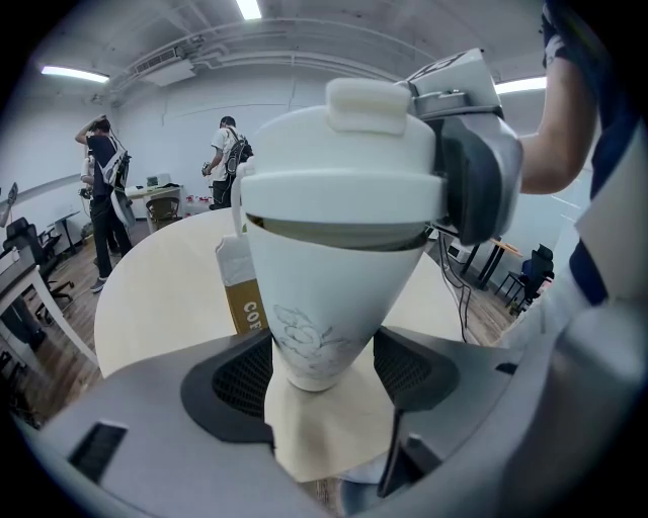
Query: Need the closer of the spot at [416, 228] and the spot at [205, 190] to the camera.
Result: The spot at [416, 228]
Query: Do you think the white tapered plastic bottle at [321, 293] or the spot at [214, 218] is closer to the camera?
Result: The white tapered plastic bottle at [321, 293]
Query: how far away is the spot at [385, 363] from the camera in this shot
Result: 72 millimetres
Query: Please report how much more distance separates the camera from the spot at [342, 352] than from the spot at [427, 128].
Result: 39 millimetres
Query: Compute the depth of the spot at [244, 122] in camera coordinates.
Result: 1931 millimetres
